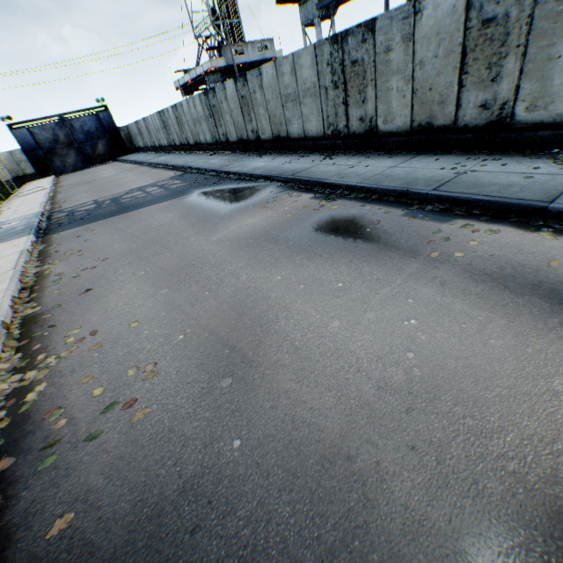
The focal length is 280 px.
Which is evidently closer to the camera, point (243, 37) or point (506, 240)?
point (506, 240)

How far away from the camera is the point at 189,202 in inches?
389

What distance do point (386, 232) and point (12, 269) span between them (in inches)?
351

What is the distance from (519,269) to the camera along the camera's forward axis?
11.5 ft

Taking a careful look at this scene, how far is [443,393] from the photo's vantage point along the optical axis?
94.8 inches

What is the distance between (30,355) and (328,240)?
16.6ft

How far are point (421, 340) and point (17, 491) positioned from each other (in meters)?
3.99

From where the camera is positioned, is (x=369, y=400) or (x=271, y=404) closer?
(x=369, y=400)

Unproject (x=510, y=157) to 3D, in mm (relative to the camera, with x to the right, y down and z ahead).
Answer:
(5177, -2812, 6359)

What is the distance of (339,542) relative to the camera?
177cm

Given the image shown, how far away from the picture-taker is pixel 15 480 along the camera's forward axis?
2.56 meters

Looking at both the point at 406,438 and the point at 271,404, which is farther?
the point at 271,404

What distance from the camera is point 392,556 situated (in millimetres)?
1666

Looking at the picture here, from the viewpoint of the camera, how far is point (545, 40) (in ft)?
17.9

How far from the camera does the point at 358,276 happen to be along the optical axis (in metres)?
4.09

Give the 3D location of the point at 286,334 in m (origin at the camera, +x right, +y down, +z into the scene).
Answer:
(0.06, 0.64, 3.40)

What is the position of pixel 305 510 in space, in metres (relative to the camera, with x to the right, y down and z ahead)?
(0.17, 1.57, 1.93)

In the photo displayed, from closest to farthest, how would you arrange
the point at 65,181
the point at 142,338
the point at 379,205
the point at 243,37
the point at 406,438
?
the point at 406,438 < the point at 142,338 < the point at 379,205 < the point at 65,181 < the point at 243,37

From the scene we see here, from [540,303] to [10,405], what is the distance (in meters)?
6.14

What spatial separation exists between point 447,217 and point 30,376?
687 cm

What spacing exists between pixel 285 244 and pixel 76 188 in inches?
862

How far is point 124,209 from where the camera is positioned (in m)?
11.1

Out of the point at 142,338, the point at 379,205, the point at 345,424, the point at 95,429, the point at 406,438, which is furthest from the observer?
the point at 379,205
